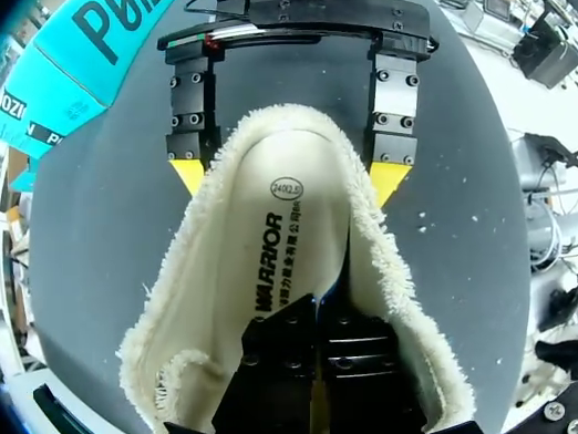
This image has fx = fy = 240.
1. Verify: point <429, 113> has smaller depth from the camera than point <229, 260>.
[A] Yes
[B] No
B
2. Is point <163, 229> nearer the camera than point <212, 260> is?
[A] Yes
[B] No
B
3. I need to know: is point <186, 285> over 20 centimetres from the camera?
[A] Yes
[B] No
B
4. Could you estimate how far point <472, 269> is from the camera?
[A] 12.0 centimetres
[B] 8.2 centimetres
A
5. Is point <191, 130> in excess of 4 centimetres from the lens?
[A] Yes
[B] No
A
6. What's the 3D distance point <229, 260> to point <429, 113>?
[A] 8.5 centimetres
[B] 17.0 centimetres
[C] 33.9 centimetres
B
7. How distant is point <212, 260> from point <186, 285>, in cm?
1.8 centimetres
